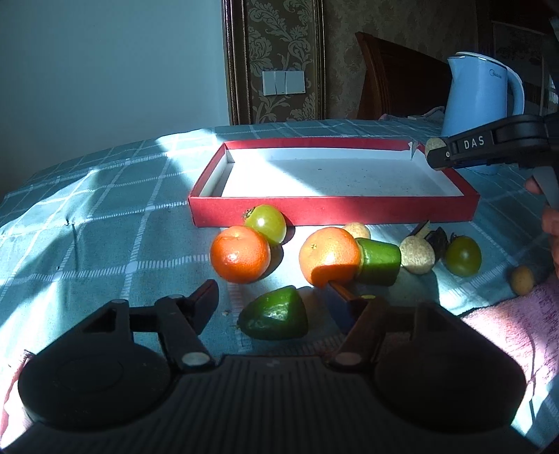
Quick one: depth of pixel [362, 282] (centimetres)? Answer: 17.6 cm
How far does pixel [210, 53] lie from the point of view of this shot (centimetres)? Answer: 70.6 cm
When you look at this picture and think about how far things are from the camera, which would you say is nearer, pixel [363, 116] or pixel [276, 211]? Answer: Pixel [276, 211]
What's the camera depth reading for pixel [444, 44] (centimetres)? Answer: 125.8 cm
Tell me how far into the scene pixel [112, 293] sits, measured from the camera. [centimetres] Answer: 17.6 cm
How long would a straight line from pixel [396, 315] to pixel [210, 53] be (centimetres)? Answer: 88.6 cm
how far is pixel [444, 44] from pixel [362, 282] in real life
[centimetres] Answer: 210.0 cm
